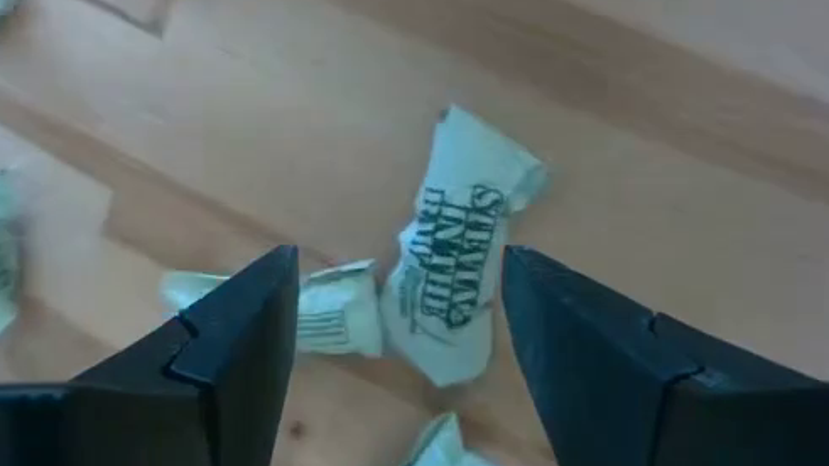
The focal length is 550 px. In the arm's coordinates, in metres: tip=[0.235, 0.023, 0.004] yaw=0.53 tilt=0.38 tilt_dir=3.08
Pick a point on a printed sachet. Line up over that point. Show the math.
Printed sachet: at (453, 260)
Where the gripper would land: (424, 262)
Error right in the image ~ 0.006 m
Error up in the image ~ 0.000 m
Image right, in the arm's axes = (cos(yaw), sin(yaw)) = (cos(0.53), sin(0.53)) = (0.863, 0.506)
Image up, in the arm's axes = (-sin(yaw), cos(yaw)) = (-0.506, 0.863)
Move = error right * image right + error up * image up = 0.006 * (0.863, 0.506) + 0.000 * (-0.506, 0.863) = (0.005, 0.003) m
Target = tip + move = (0.235, 0.023) + (0.005, 0.003) = (0.240, 0.026) m
Length of the move = sqrt(0.005**2 + 0.003**2) = 0.006 m
Lined up to begin with (within 0.02 m)? 0.006 < 0.02, so yes
